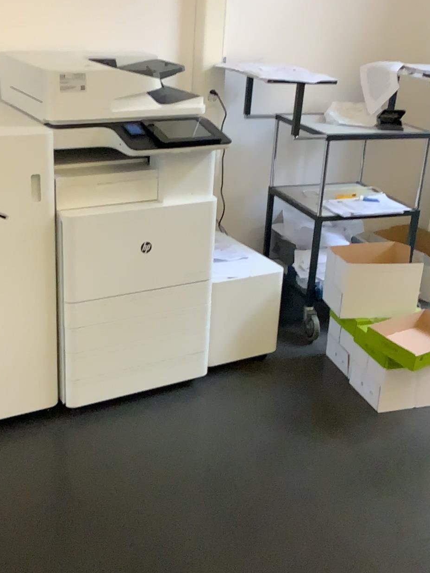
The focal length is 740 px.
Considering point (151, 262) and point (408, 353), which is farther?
point (408, 353)

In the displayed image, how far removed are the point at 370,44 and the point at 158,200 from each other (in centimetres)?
183

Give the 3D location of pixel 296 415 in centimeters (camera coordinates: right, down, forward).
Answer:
(30, 47, 276)

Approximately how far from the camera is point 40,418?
2588 millimetres

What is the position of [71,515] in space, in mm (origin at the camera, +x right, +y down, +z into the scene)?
(-416, 664, 2154)

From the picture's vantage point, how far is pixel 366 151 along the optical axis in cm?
400

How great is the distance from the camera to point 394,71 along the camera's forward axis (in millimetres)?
3421

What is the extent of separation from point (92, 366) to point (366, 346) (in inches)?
40.8

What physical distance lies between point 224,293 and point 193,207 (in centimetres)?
41

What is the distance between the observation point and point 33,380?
100.0 inches

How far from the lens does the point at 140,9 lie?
3.02 m

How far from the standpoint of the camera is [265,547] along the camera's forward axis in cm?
210

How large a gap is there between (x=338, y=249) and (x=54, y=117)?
4.46ft

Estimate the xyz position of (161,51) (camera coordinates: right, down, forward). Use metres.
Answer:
(-0.23, -1.00, 3.11)

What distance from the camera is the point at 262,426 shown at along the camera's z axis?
2673 mm

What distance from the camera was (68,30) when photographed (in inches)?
113

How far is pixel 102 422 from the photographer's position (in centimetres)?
260

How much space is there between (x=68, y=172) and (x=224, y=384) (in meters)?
1.04

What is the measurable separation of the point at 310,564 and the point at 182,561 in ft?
1.14
